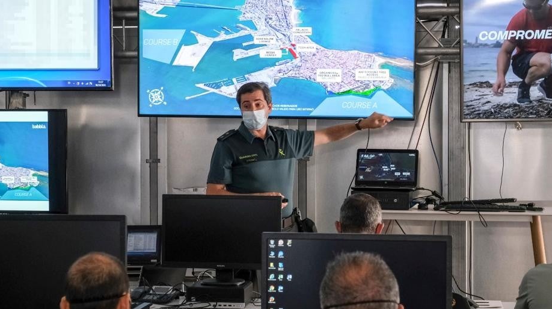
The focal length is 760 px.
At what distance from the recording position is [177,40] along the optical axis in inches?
197

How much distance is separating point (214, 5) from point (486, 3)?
1734 millimetres

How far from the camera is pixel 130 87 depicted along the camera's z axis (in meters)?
5.43

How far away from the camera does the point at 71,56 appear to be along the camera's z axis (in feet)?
16.6

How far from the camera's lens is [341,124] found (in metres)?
4.57

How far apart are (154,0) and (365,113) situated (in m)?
1.59

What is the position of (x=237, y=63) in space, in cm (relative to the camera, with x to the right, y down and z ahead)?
(-26, -60, 498)

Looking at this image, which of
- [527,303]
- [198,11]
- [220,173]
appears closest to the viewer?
[527,303]

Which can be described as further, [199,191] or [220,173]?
[199,191]

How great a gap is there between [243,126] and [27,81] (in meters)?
1.79

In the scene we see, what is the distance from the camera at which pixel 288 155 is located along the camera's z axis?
434 centimetres

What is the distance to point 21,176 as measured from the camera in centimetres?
517

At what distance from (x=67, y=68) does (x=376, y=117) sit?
2.18 meters

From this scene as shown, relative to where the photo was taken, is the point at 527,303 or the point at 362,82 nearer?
the point at 527,303

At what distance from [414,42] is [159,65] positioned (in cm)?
168

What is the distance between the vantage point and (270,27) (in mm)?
4930

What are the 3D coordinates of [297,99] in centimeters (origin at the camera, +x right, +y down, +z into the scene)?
(14, -36, 497)

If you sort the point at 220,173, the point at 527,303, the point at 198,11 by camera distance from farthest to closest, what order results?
the point at 198,11
the point at 220,173
the point at 527,303

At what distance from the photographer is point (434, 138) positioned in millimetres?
5197

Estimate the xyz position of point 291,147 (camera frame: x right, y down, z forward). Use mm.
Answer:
(88, -38, 4350)

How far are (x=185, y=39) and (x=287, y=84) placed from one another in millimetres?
749

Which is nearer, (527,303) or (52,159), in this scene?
(527,303)

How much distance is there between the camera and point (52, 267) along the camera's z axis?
8.82ft
